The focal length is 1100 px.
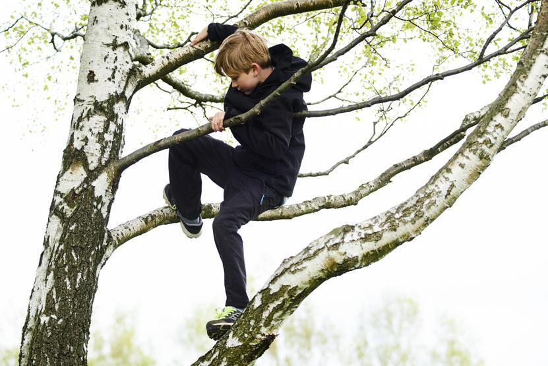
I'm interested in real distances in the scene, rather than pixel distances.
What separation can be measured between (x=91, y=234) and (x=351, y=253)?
99.6 inches

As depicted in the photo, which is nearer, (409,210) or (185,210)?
(409,210)

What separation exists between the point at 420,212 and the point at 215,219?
1.64 meters

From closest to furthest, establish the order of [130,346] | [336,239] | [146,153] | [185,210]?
[336,239] → [146,153] → [185,210] → [130,346]

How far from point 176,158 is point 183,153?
0.10 meters

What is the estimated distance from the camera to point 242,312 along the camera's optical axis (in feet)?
17.9

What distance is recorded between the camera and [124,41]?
7770 mm

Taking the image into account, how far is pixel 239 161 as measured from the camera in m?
6.73

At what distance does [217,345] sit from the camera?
5.10m

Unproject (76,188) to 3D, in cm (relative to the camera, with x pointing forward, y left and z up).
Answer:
(681, 123, -4)

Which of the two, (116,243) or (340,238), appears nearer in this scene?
(340,238)

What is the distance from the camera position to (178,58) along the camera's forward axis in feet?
26.1

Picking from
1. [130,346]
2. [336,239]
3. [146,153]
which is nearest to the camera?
[336,239]

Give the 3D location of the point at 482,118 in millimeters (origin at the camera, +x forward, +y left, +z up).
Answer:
(5211, -989, 307)

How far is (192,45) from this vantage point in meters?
7.98

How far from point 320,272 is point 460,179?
30.5 inches

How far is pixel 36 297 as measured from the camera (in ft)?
21.4

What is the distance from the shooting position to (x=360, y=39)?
197 inches

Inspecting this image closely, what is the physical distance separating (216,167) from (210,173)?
11cm

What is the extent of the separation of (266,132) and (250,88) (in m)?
0.44

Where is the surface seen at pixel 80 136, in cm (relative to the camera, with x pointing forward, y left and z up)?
(707, 125, 30)

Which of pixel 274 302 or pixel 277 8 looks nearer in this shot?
pixel 274 302

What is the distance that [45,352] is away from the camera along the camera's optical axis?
6.26m
